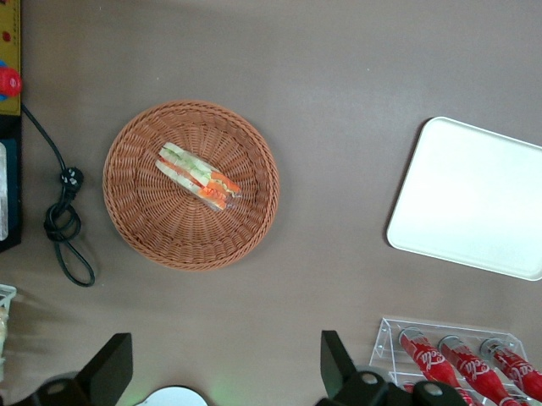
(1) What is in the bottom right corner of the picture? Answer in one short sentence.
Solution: It is a clear bin holding red bottles.
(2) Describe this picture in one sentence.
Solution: A robot gripper's dark fingers reach over a grey surface holding a round wicker basket with a wrapped sandwich in it, a white tray, a clear bin of red bottles and a black cable.
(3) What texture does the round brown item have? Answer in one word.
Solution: Woven
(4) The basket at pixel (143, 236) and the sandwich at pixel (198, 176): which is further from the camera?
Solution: The basket sits farther back.
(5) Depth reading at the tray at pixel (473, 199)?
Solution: About 25.8 in from the camera.
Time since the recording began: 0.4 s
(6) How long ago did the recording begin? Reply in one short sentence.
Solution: The recording began 0.4 s ago.
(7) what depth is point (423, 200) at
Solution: I'd say 25.5 in.
